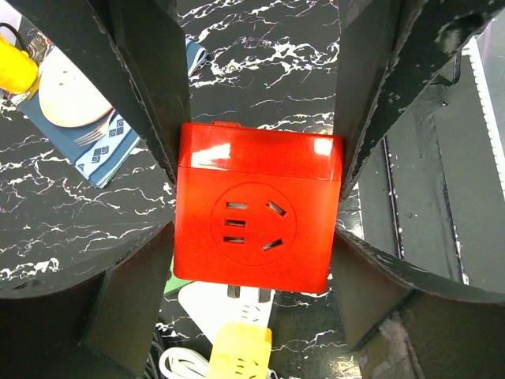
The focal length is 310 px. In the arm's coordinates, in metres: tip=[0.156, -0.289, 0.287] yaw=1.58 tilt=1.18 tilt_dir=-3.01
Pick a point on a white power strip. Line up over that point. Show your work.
White power strip: pixel (225, 304)
Where the gripper would land: (249, 232)
Offset right in the picture ≈ -0.100 m
Offset up in the picture ≈ -0.047 m
Picture right, in the arm's axes = (cos(yaw), sin(yaw)) = (cos(1.58), sin(1.58)) = (-0.009, 1.000)
Picture up, in the arm's axes = (-sin(yaw), cos(yaw)) = (-1.000, -0.009)
Move = offset right × picture right + offset up × picture up = -0.100 × (-0.009, 1.000) + (-0.047) × (-1.000, -0.009) = (0.048, -0.100) m
Target = tip + move = (0.156, -0.289) + (0.048, -0.100) = (0.204, -0.389) m
Length of the move = √(0.048² + (-0.100)²) = 0.111 m
Lined up before the move (within 0.02 m)? 0.111 ≥ 0.02, so no
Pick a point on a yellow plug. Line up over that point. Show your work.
Yellow plug: pixel (241, 347)
Where the gripper would land: (249, 232)
Offset right in the picture ≈ -0.064 m
Offset up in the picture ≈ -0.085 m
Picture right, in the arm's axes = (cos(yaw), sin(yaw)) = (cos(1.58), sin(1.58)) = (-0.009, 1.000)
Picture up, in the arm's axes = (-sin(yaw), cos(yaw)) = (-1.000, -0.009)
Move = offset right × picture right + offset up × picture up = -0.064 × (-0.009, 1.000) + (-0.085) × (-1.000, -0.009) = (0.086, -0.063) m
Target = tip + move = (0.156, -0.289) + (0.086, -0.063) = (0.242, -0.352) m
Length of the move = √(0.086² + (-0.063)²) = 0.107 m
Lined up before the move (within 0.02 m)? 0.107 ≥ 0.02, so no
